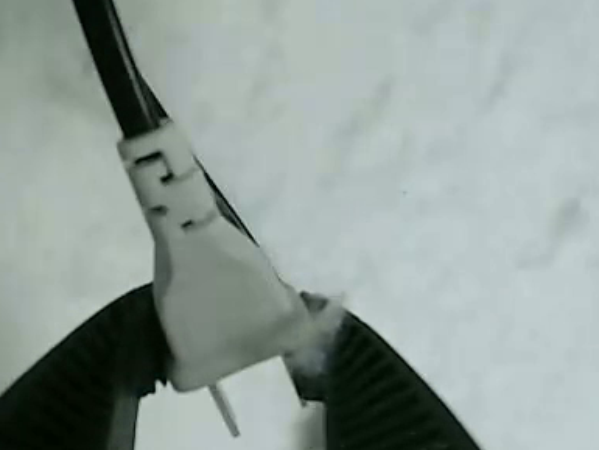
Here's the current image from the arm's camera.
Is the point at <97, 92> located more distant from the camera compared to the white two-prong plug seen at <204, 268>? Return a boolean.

true

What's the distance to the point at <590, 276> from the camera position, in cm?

~22.6 centimeters

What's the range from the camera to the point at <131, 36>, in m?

~0.198 meters

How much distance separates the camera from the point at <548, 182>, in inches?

~8.7 inches

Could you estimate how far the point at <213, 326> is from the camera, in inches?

~4.6 inches

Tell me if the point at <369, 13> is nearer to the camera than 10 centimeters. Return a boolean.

false

